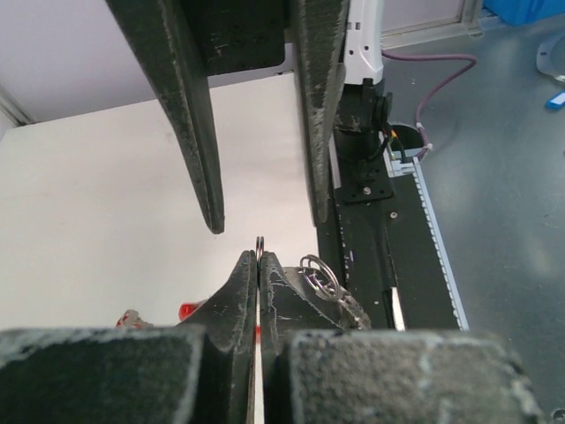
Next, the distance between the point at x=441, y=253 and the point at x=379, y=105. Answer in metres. 0.206 metres
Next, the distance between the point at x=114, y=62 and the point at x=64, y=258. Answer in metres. 0.441 metres
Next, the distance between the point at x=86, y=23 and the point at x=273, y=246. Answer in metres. 0.588 metres
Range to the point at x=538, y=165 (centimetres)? 54.2 centimetres
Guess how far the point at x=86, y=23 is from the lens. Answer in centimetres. 72.5 centimetres
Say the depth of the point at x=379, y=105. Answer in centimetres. 49.4 centimetres
